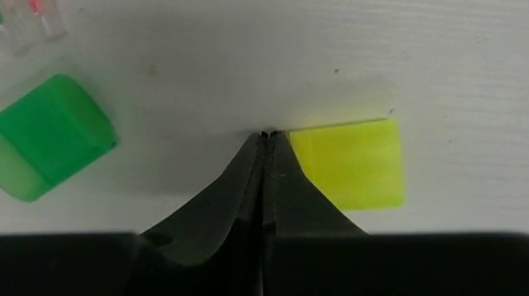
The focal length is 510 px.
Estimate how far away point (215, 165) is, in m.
0.157
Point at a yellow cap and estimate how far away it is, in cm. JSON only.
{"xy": [352, 162], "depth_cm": 15.0}
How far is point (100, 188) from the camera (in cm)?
15.9
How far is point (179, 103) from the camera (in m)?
0.150
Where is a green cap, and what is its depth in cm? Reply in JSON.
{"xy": [53, 132], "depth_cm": 13.7}
